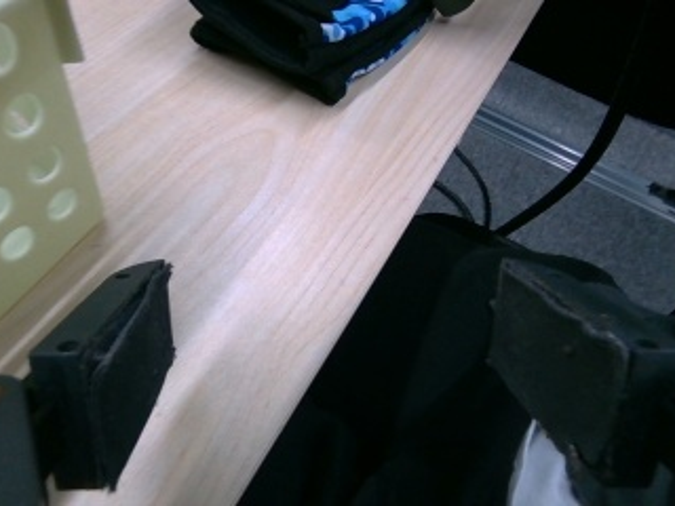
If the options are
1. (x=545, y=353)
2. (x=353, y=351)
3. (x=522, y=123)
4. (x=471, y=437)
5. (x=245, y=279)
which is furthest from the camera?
(x=522, y=123)

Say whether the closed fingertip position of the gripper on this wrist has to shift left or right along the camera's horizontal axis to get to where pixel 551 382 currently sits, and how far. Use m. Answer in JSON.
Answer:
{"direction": "right", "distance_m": 0.037}

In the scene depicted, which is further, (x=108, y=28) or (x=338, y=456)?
(x=338, y=456)

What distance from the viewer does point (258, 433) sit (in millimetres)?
118

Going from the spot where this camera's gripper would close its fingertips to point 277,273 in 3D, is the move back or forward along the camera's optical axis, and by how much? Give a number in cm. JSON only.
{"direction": "forward", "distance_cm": 3.0}

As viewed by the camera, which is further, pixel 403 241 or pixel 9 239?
pixel 403 241

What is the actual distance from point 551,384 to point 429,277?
0.676 feet

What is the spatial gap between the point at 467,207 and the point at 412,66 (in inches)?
36.04

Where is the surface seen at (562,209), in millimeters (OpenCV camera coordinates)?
(528, -102, 1130)

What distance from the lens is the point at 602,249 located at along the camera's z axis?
1.090 meters

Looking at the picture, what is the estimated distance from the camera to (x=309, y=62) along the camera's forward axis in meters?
0.172

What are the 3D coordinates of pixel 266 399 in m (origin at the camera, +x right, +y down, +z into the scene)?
(-0.019, 0.040, 0.123)

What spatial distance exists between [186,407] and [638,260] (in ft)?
3.969

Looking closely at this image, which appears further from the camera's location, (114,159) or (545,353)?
(114,159)

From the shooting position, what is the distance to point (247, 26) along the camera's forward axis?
176 millimetres

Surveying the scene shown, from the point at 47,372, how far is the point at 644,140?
62.29 inches

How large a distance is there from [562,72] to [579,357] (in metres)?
1.319

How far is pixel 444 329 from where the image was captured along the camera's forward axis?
271 mm

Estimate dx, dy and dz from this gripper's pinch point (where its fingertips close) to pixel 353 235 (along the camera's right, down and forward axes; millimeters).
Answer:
(6, -14, 44)

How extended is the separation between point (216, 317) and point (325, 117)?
9.6 centimetres

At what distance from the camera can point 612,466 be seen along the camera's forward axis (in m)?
0.070

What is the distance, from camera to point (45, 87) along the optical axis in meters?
0.091

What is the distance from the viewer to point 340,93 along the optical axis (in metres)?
0.185

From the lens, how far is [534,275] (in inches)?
3.60

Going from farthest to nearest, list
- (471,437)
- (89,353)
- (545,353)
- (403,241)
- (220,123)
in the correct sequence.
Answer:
(403,241)
(471,437)
(220,123)
(545,353)
(89,353)

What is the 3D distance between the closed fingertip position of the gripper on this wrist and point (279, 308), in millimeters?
31

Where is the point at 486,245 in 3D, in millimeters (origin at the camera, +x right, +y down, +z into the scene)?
(101, -5, 324)
